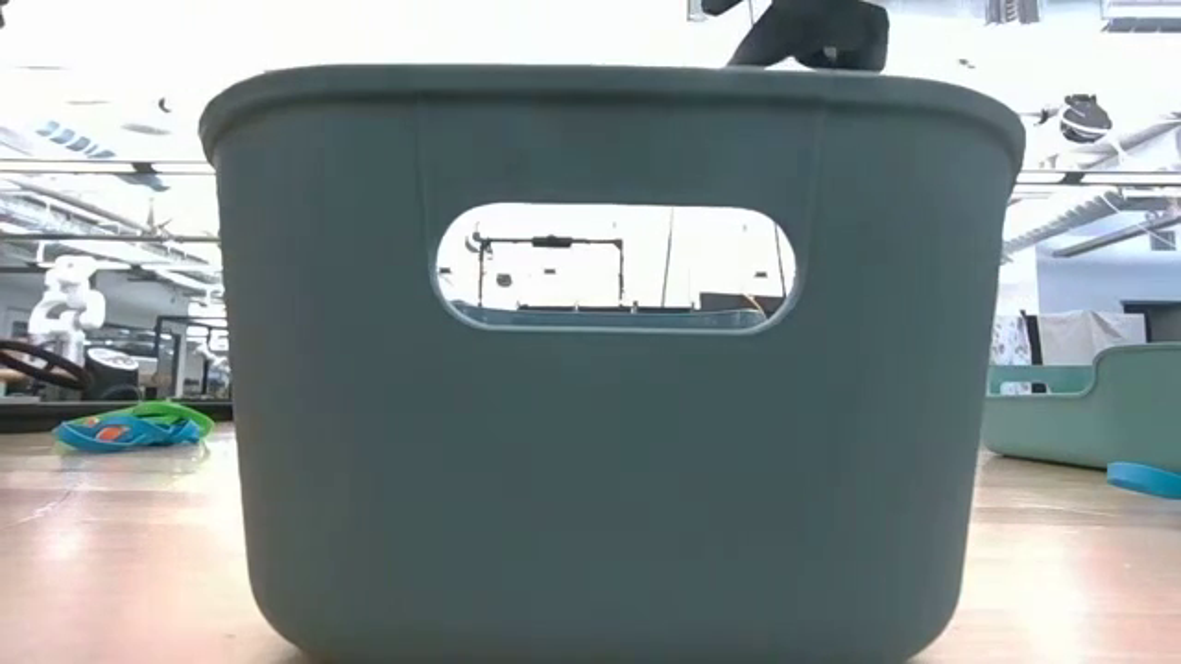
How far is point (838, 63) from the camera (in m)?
0.373
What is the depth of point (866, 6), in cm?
34.4
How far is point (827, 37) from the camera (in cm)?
32.3
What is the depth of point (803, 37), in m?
0.316
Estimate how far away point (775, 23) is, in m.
0.324
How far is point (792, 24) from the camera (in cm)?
31.9
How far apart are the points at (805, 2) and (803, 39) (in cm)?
2.5
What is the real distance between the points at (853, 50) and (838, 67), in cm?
1.4
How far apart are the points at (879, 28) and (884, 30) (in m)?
0.008
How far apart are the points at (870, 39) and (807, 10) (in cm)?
4.6
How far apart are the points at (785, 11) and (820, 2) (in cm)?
1.8
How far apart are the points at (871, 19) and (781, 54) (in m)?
0.073
